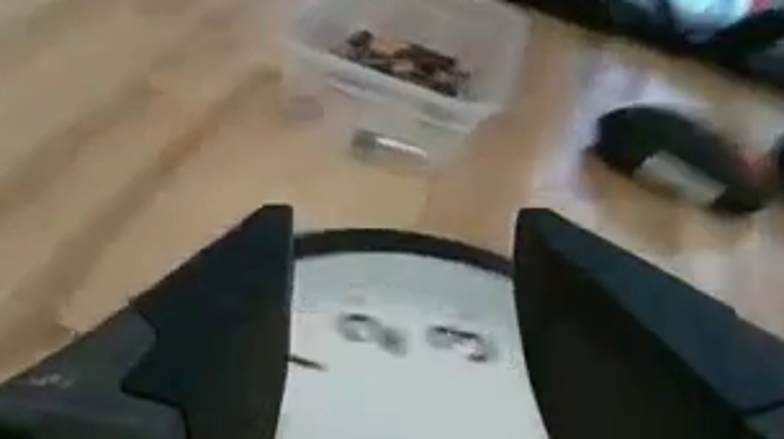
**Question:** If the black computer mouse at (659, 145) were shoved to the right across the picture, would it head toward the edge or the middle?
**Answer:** The edge

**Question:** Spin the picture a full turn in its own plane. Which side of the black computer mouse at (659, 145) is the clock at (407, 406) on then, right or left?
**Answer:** Left

